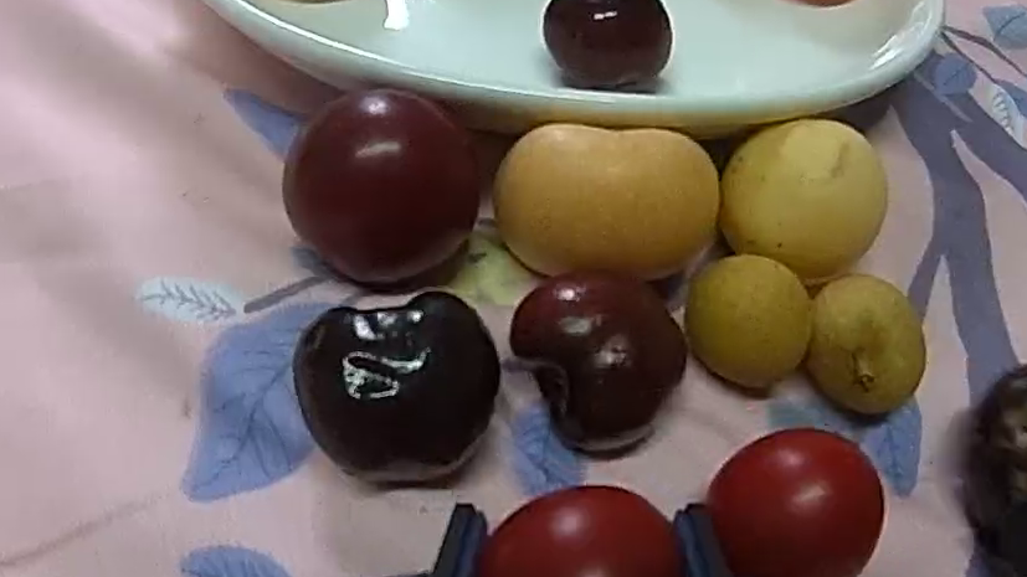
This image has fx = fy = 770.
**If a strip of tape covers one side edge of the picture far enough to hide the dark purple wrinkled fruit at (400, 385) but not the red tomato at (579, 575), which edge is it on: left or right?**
left

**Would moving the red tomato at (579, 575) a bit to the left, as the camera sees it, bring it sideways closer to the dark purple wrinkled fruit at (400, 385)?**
yes

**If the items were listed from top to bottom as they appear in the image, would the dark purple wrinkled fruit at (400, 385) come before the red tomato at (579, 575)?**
yes

